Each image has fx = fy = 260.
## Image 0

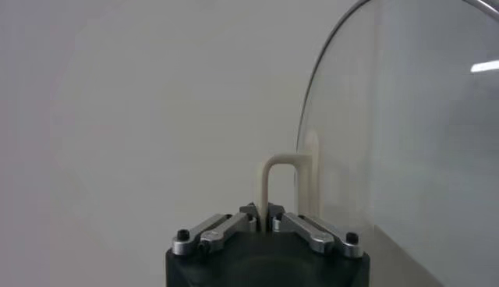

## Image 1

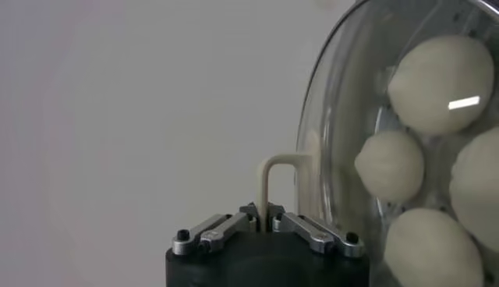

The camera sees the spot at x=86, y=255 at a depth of 483 mm.
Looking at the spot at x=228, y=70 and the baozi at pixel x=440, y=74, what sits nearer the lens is the baozi at pixel x=440, y=74.
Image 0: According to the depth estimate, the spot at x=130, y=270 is 605 mm from the camera.
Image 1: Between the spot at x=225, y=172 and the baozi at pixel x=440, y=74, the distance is 387 mm.
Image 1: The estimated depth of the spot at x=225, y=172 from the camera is 512 mm.
